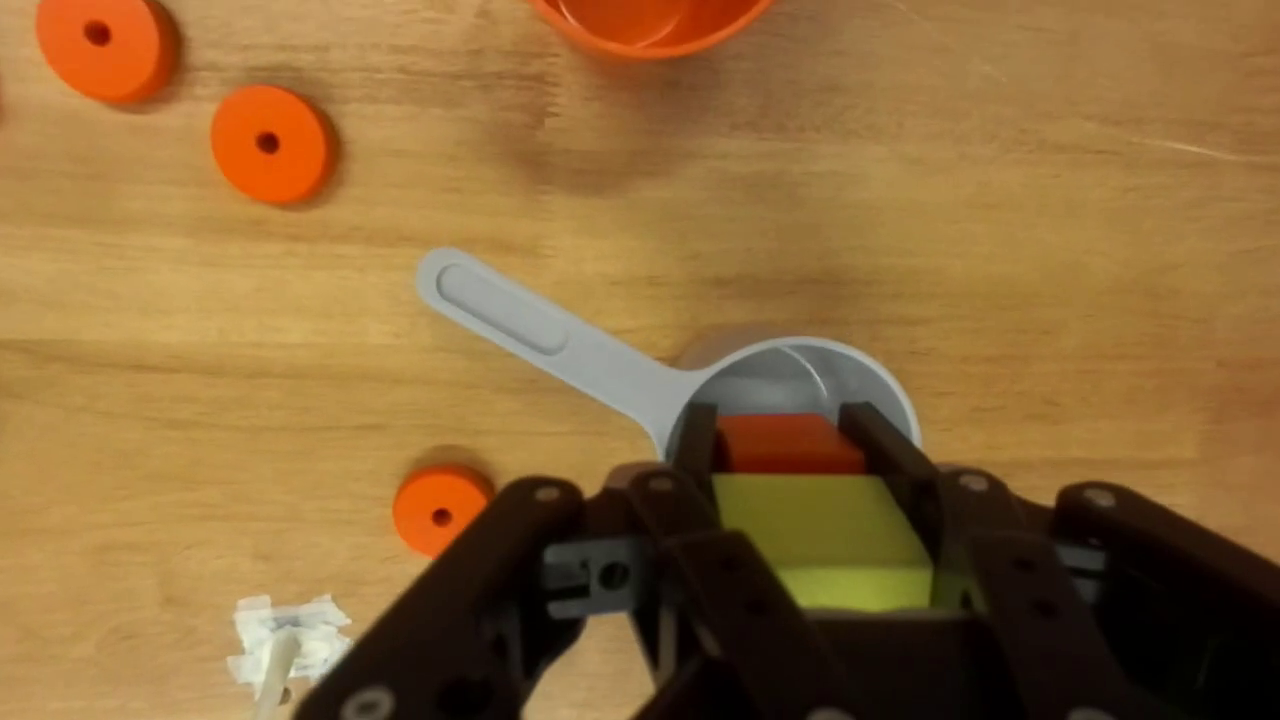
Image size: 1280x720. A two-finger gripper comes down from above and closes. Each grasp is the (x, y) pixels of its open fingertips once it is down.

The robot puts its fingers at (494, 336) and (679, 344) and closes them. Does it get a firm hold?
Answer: No

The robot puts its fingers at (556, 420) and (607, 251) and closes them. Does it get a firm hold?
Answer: Yes

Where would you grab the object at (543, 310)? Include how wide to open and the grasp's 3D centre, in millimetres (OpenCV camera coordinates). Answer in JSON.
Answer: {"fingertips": [[522, 374], [582, 265]], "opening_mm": 41, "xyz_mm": [-30, -14, 241]}

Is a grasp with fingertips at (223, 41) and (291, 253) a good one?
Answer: Yes

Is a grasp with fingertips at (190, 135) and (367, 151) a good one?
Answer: Yes

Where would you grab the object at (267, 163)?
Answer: [[280, 233], [281, 54]]

